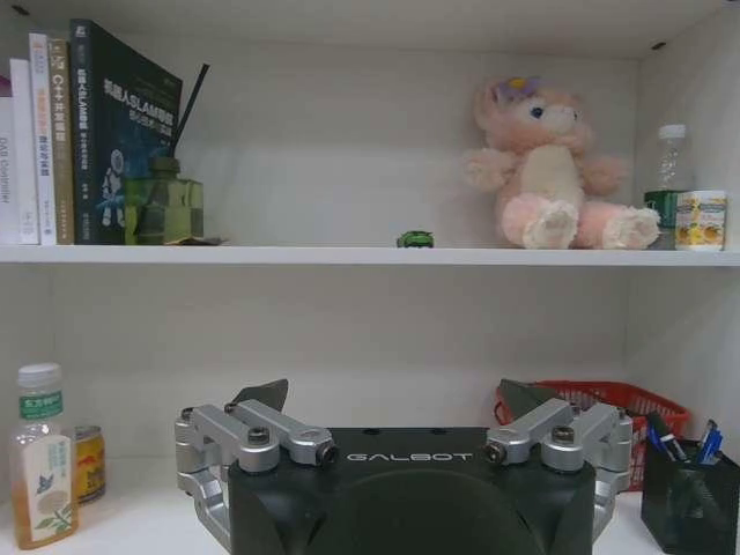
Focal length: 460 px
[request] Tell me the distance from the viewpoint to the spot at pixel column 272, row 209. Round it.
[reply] Depth: 73 cm.
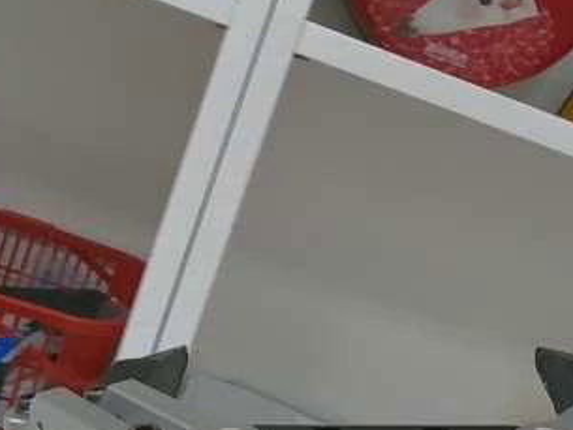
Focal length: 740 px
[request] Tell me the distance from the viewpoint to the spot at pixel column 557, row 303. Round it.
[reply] Depth: 69 cm.
